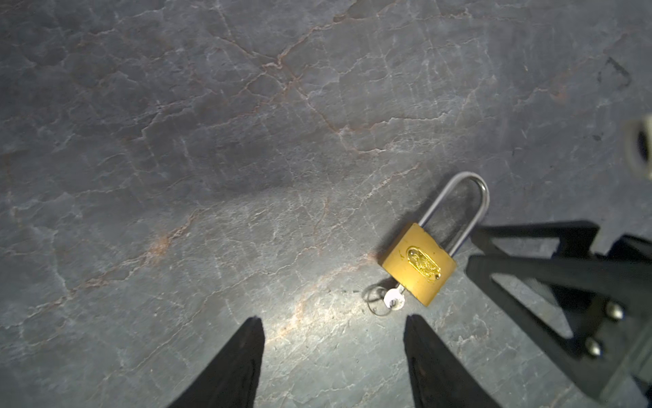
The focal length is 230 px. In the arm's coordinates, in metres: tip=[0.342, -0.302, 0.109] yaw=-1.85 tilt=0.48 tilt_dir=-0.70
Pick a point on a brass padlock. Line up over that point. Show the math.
Brass padlock: at (417, 262)
Where the gripper would land: (303, 264)
Error right in the image: about 0.092 m
Error up in the image: about 0.001 m
Image right, in the arm's axes = (cos(yaw), sin(yaw)) = (cos(-1.85), sin(-1.85)) = (-0.276, -0.961)
Image up, in the arm's axes = (-sin(yaw), cos(yaw)) = (0.961, -0.276)
Move = error right * image right + error up * image up = 0.092 * (-0.276, -0.961) + 0.001 * (0.961, -0.276) = (-0.024, -0.089) m
New position = tip + move = (0.342, -0.302) + (-0.024, -0.089) = (0.318, -0.391) m
Distance to move = sqrt((-0.024)^2 + (-0.089)^2) = 0.092 m
Lined up to begin with (within 0.02 m)? 0.092 >= 0.02, so no
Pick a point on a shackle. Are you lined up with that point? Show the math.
Shackle: at (465, 174)
Where the gripper would land: (303, 264)
Error right in the image: about 0.145 m
Error up in the image: about 0.070 m
Image right, in the arm's axes = (cos(yaw), sin(yaw)) = (cos(-1.85), sin(-1.85)) = (-0.276, -0.961)
Image up, in the arm's axes = (-sin(yaw), cos(yaw)) = (0.961, -0.276)
Move = error right * image right + error up * image up = 0.145 * (-0.276, -0.961) + 0.070 * (0.961, -0.276) = (0.027, -0.159) m
New position = tip + move = (0.342, -0.302) + (0.027, -0.159) = (0.369, -0.461) m
Distance to move = sqrt(0.027^2 + (-0.159)^2) = 0.161 m
Lined up (within 0.02 m)? 0.161 >= 0.02, so no
